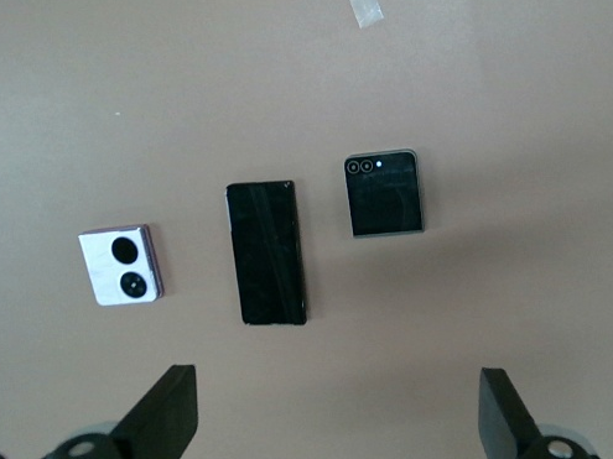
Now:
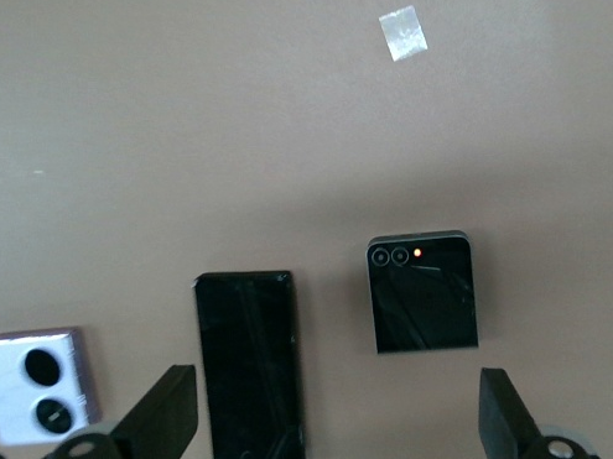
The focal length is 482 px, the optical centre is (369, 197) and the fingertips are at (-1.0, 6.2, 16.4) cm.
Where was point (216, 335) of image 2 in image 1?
[242, 226]
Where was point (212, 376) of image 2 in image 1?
[239, 256]
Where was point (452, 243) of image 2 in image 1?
[403, 156]
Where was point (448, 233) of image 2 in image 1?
[401, 150]
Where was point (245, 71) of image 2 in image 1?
[257, 37]
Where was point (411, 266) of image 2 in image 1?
[375, 173]
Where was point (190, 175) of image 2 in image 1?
[221, 113]
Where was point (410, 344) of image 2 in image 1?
[376, 229]
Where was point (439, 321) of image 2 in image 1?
[395, 213]
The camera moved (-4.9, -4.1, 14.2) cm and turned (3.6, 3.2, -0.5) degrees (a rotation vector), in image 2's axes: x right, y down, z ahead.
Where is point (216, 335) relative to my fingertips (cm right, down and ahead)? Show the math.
In image 1: (242, 226)
Lens distortion: small
With the camera's turn undone = (242, 226) rotated by (-3.6, -3.2, 0.5) degrees = (212, 256)
Shift in y = 256 - 335 = -79 px
Pixels from centre = 256 - 197 = 59 px
Depth = (focal length · move down - pixels from centre · move ahead) / shift = (482 · (-4.1) - 59 · 14.2) / (-79) = (-1976.2 - 837.8) / (-79) = -2814 / (-79) = 35.6 cm
Right of the camera ≈ -11.4 cm
Down from the camera ≈ 10.4 cm
From the fingertips = (right, down, depth) - fingertips = (-11.4, 10.4, 35.6) - (-1.0, 6.2, 16.4) = (-10.4, 4.2, 19.2) cm
Would closing now pinch that exact spot? no
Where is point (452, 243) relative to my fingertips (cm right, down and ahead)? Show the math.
In image 1: (403, 156)
Lens distortion: small
With the camera's turn undone = (403, 156) rotated by (-3.6, -3.2, 0.5) degrees = (376, 187)
Shift in x = 376 - 452 = -76 px
Pixels from centre = 376 - 369 = 7 px
Depth = (focal length · move right - pixels from centre · move ahead) / shift = (482 · (-4.9) - 7 · 14.2) / (-76) = (-2361.8 - 99.4) / (-76) = -2461.2 / (-76) = 32.4 cm
Right of the camera = (x - centre x) · depth / focal length = (452 - 369) · 32.4 / 482 = 5.6 cm
Down from the camera = (y - centre y) · depth / focal length = (243 - 197) · 32.4 / 482 = 3.1 cm
From the fingertips = (right, down, depth) - fingertips = (5.6, 3.1, 32.4) - (-1.0, 6.2, 16.4) = (6.6, -3.1, 16.0) cm
Would closing now pinch that exact spot? no
